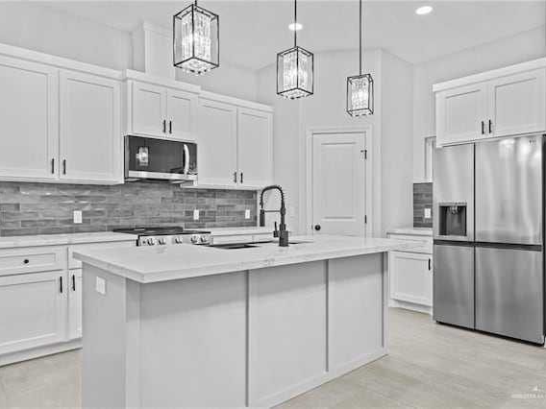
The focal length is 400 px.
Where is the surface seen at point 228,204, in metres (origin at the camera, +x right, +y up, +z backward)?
(-0.59, -0.01, -5.30)

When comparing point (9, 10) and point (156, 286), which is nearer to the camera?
point (156, 286)

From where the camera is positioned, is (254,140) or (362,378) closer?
(362,378)

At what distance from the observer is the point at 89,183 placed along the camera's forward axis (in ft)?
12.5

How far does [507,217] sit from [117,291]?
3.40 m

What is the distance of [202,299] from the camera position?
2059 mm

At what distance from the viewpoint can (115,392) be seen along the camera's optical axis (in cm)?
187

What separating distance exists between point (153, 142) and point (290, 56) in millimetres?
1980

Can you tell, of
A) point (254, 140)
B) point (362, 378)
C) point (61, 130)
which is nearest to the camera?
point (362, 378)

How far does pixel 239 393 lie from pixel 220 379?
18 cm

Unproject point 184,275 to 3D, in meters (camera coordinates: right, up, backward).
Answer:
(-0.38, -0.30, -1.72)

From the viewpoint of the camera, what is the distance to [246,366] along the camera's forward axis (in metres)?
2.27

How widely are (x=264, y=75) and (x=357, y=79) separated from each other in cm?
278

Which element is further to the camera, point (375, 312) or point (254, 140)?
point (254, 140)

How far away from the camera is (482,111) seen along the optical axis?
3.99 meters

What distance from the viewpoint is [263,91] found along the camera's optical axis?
5.53 metres

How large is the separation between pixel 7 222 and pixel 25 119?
921mm

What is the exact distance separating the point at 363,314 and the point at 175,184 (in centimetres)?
266

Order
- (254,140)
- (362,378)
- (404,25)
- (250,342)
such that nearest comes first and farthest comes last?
(250,342)
(362,378)
(404,25)
(254,140)

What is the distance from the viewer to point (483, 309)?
384cm

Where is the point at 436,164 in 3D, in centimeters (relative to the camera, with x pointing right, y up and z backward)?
(168, 41, -419)

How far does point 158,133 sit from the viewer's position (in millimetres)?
4049

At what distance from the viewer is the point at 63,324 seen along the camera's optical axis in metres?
3.21
